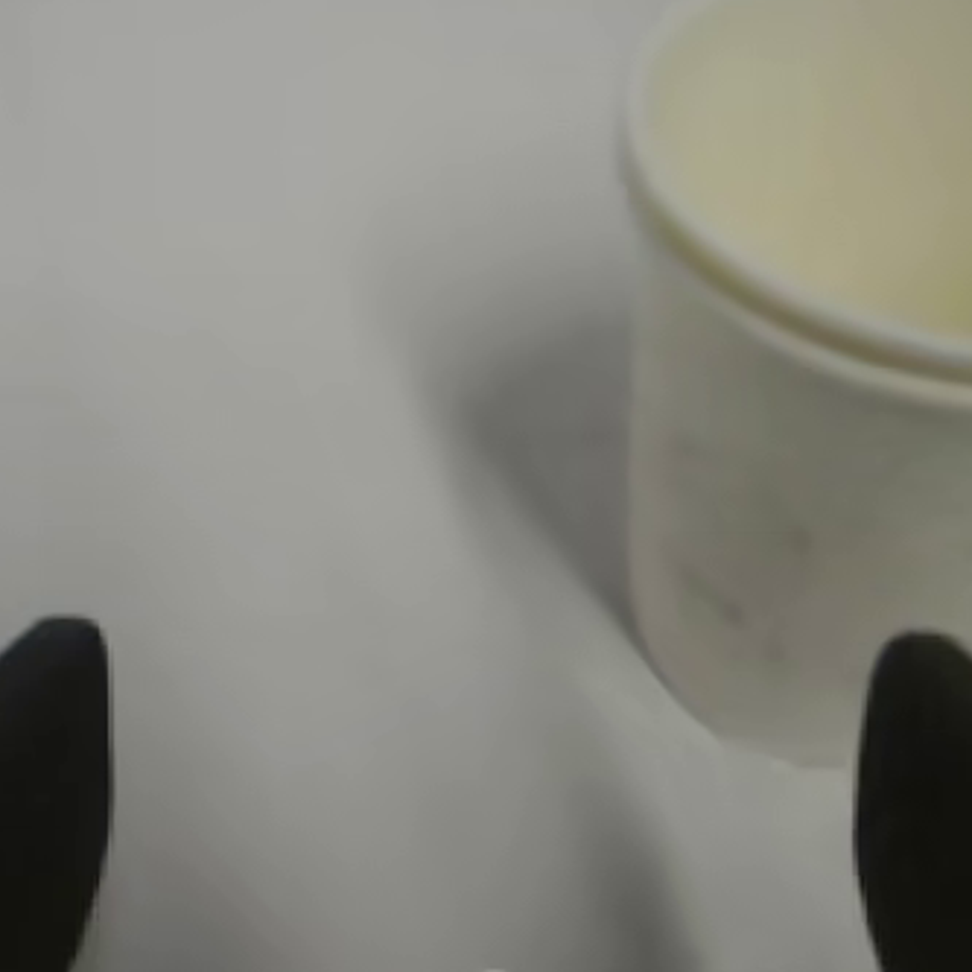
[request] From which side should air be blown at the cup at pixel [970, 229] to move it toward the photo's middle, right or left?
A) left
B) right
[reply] B
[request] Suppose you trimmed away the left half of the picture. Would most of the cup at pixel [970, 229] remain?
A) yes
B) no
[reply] A
